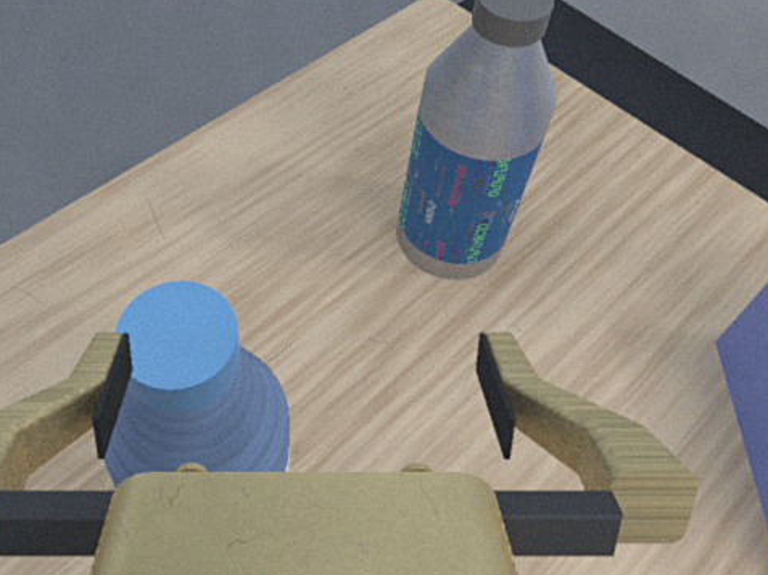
**Question:** Robot, is the bottle at x=478, y=132 under 110 millimeters from your finger tips?
**Answer:** No.

**Question:** Which horizontal and vertical shift centers the end effector on the bottle at x=195, y=390? (in millimeters)
**Answer:** Left: 26 millimeters / down: 19 millimeters.

**Question:** Can you confirm the spot at x=390, y=453 lies to the right of the end effector?
**Answer:** Yes.

**Question:** The spot at x=371, y=448, left of the hand or right of it?
**Answer:** Right.

